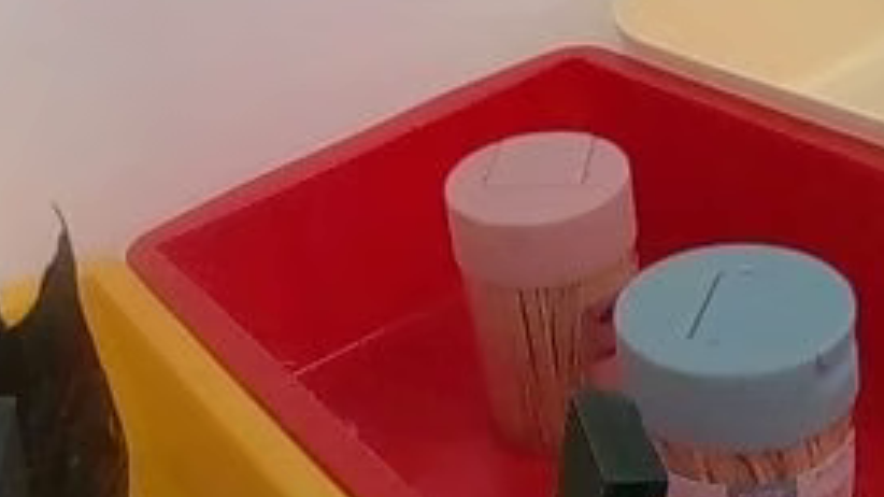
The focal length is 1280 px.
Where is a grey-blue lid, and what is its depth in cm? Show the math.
Position in the image: (737, 330)
Edges: (621, 348), (856, 348)
Apparent size = 856 - 621 = 235 px
Real size ≈ 4.8 cm
Depth = focal length * real size / apparent size = 1280 * 4.8 / 235 = 26.1 cm
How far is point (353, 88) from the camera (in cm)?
48.5
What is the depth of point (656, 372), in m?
0.273
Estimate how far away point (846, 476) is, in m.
0.288
